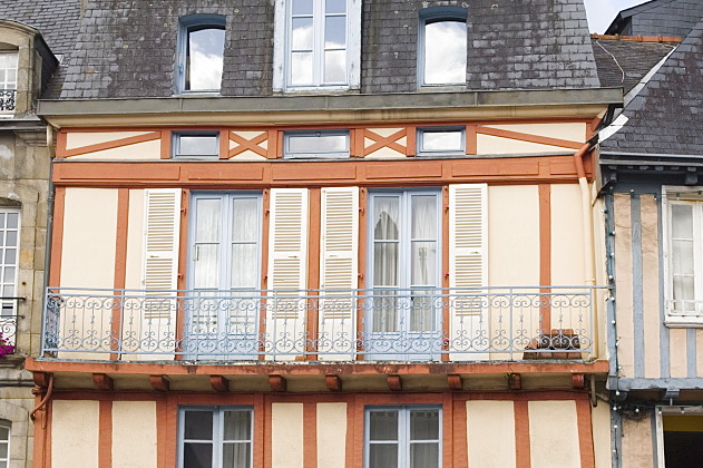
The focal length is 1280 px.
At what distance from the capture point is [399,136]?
42.6 ft

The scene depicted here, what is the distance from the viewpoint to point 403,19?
530 inches

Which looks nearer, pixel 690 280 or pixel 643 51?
pixel 690 280

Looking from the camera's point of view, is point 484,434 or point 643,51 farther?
point 643,51

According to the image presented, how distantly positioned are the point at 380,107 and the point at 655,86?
276cm

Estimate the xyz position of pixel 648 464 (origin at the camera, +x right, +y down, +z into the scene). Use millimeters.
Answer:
(2800, 2166, 11984)

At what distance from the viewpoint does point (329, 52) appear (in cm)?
1339

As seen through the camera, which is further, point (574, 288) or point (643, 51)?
point (643, 51)

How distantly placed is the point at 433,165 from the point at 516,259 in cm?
125

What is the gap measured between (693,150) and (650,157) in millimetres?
517

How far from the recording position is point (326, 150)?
516 inches

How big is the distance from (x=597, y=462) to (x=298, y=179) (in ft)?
13.3

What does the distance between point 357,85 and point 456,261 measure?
2107 mm

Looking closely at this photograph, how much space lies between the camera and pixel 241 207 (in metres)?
13.1

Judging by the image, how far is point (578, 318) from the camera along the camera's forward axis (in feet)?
40.3

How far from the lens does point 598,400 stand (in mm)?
12132

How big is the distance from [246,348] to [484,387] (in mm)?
2324

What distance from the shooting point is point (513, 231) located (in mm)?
12678

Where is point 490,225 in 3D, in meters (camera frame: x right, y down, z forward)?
(1.38, -0.08, 12.69)

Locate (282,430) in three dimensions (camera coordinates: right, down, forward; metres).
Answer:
(-0.67, 1.91, 12.47)

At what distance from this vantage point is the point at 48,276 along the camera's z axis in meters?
13.1
